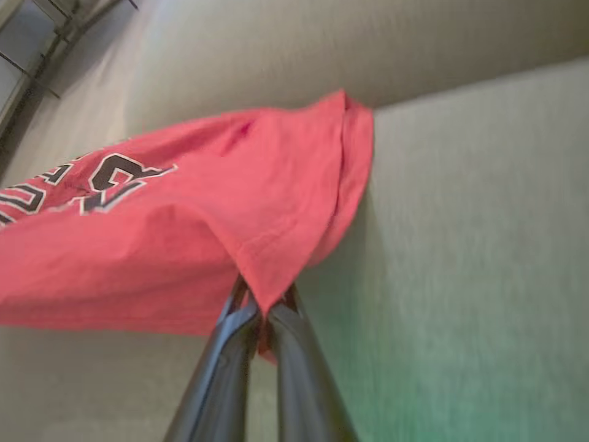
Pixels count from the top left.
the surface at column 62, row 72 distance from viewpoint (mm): 1918
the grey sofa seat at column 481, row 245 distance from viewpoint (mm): 122
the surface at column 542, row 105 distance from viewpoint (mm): 144
